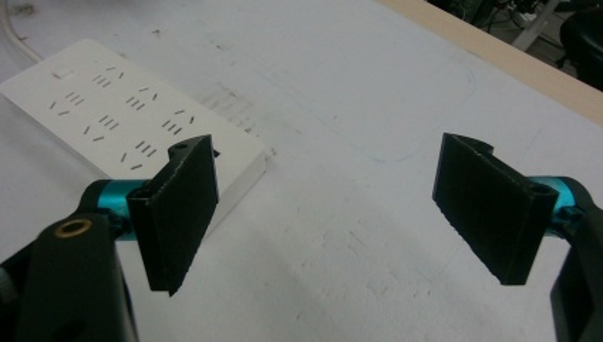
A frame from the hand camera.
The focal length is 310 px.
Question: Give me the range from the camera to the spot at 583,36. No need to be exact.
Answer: About 78 centimeters.

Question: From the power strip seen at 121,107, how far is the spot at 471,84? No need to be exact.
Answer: Straight line: 33 centimeters.

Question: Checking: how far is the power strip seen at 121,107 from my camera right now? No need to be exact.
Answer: Maybe 24 centimeters.

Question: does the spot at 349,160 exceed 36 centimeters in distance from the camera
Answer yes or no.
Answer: no

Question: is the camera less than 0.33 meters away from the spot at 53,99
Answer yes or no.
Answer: yes

